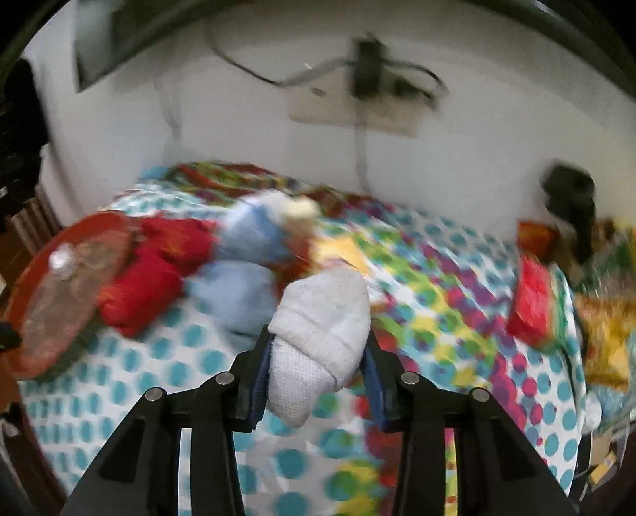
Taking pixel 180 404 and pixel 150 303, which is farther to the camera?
pixel 150 303

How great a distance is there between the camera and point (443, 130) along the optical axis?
232 mm

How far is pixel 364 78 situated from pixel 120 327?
13.39 inches

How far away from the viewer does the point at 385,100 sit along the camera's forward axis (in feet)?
0.75

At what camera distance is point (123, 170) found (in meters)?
0.48

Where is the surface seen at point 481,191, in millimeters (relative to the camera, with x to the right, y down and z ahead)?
(219, -106, 262)

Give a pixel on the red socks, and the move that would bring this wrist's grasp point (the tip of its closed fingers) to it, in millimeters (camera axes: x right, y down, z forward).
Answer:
[150,282], offset (-153, -26, 56)

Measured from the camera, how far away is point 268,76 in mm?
251

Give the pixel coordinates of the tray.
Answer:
(23, 286)

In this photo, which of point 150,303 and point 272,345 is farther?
point 150,303

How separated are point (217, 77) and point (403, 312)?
0.41 m

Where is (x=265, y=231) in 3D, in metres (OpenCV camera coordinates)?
(-0.051, -0.037, 0.233)

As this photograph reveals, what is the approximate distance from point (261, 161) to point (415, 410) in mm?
385

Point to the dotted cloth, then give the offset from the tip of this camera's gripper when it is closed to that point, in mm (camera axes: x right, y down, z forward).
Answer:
[119, 376], offset (-185, 63, 26)

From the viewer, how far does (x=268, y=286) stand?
0.19m

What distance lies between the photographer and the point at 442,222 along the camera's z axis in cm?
30.5

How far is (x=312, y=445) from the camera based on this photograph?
136mm

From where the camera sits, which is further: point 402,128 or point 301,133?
point 301,133

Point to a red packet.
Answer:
[531,309]

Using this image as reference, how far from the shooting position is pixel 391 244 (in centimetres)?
27.4

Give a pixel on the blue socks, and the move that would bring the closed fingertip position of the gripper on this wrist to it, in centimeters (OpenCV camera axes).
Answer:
(247,238), offset (-6.6, -6.5, 9.0)

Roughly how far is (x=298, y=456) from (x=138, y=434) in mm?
120

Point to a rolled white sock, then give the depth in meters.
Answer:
(318,337), 0.093 meters
